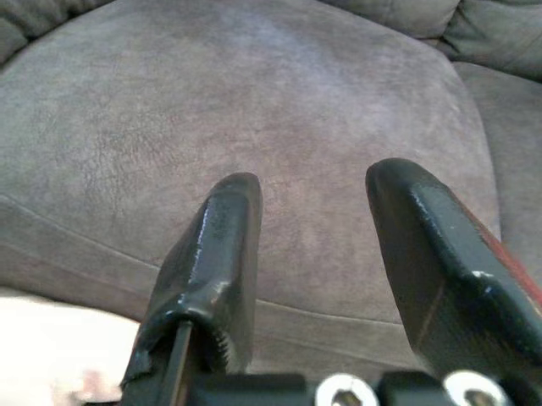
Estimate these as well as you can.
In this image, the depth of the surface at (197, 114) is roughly 0.283 m.
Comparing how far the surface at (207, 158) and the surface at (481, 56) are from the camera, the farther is the surface at (481, 56).
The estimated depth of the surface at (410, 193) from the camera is 0.071 m.
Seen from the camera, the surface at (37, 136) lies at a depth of 0.256 m.
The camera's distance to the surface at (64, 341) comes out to 0.274 m.
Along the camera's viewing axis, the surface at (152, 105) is 0.280 m out.
